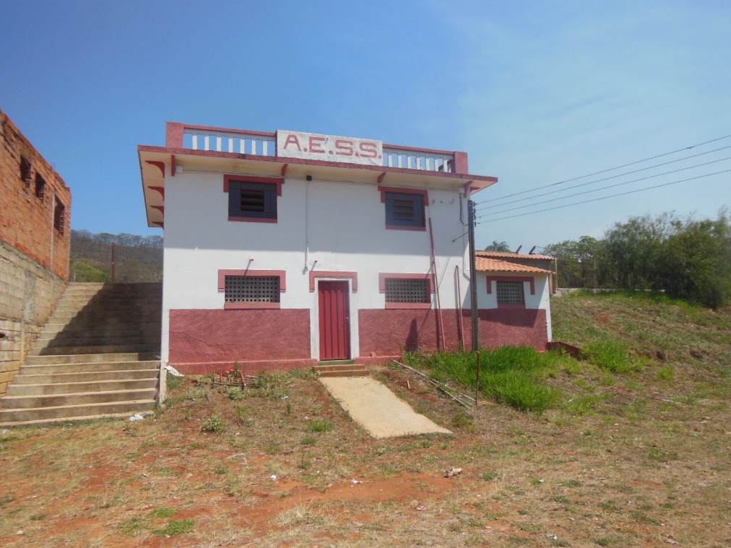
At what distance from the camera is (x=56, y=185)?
13.3 meters

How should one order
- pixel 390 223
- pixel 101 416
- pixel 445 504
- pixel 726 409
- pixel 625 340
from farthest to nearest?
pixel 625 340 → pixel 390 223 → pixel 726 409 → pixel 101 416 → pixel 445 504

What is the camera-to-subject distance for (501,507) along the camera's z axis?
495 centimetres

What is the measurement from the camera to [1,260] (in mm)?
8611

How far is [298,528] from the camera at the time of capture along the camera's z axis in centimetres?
445

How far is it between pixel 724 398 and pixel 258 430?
10.8 metres

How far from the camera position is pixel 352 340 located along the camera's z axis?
12657mm

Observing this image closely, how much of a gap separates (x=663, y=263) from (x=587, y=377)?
15762mm

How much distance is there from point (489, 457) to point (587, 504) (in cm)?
192

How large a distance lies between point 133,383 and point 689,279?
82.7 feet

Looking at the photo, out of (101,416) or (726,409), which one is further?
(726,409)

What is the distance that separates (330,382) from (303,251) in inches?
135

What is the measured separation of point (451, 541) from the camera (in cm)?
416

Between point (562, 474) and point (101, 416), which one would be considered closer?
point (562, 474)

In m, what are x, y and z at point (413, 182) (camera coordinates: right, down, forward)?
(1.34, -2.55, 13.66)

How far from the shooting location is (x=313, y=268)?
40.8 ft

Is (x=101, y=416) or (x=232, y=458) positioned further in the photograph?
(x=101, y=416)

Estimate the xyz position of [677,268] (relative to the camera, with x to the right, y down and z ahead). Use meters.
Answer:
(15.54, -0.26, 24.37)

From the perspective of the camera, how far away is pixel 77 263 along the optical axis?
2847cm

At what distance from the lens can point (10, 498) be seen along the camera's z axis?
206 inches

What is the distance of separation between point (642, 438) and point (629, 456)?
1.30m

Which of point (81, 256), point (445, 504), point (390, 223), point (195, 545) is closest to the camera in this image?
point (195, 545)

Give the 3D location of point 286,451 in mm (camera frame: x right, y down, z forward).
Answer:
(-1128, 2533, 6970)
